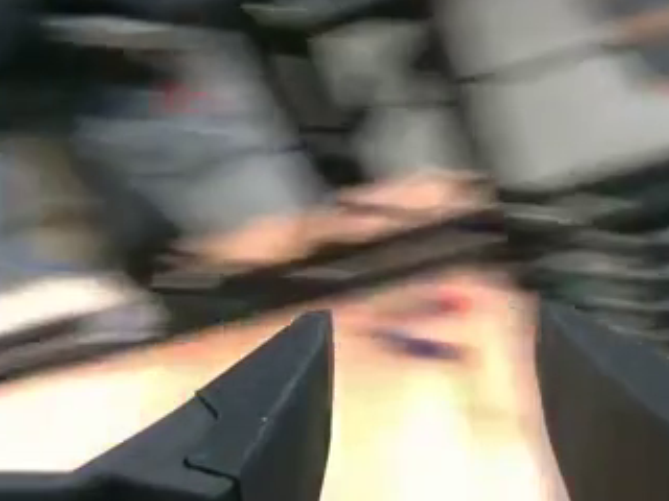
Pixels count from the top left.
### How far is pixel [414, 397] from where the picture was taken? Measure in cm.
54 centimetres, roughly.

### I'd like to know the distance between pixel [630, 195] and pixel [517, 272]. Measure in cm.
It's about 13 centimetres.

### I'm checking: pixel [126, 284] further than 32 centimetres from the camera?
Yes.

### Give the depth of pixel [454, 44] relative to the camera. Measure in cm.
50 centimetres from the camera.

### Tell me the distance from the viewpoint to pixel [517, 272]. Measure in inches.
24 inches.

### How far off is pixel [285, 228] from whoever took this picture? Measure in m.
Roughly 0.79 metres.

